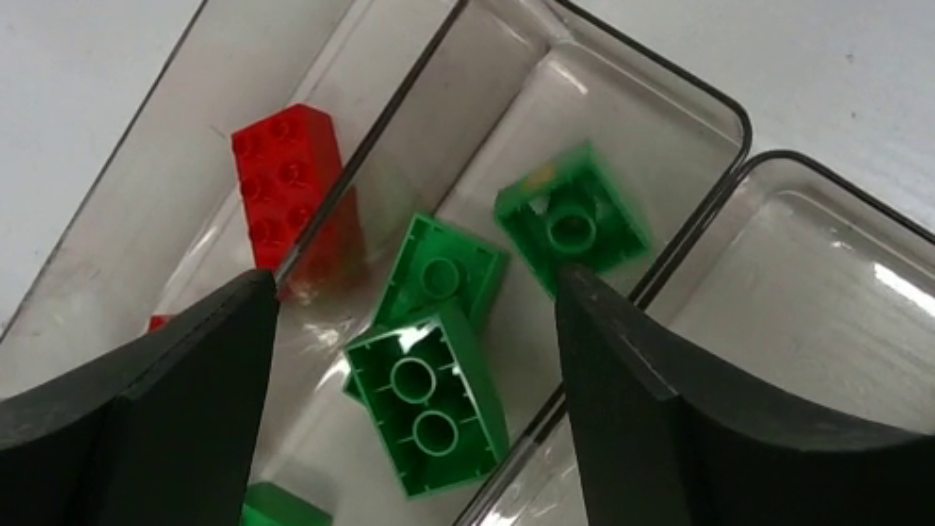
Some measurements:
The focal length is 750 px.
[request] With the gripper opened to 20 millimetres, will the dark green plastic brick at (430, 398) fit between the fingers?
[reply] Nope.
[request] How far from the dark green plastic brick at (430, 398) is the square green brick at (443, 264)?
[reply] The square green brick at (443, 264) and the dark green plastic brick at (430, 398) sit about 42 millimetres from each other.
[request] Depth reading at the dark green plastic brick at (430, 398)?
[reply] Measured from the camera, the dark green plastic brick at (430, 398) is 207 millimetres away.
